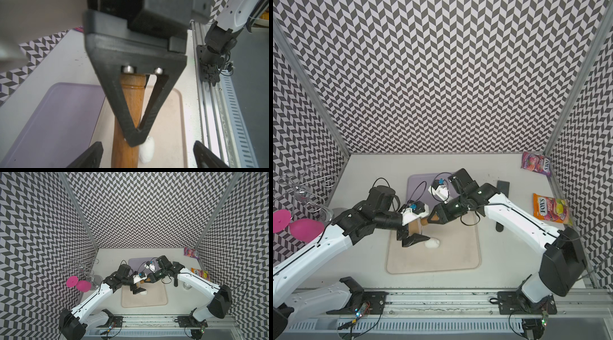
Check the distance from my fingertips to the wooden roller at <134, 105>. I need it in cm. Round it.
About 4 cm from the wooden roller at <134, 105>.

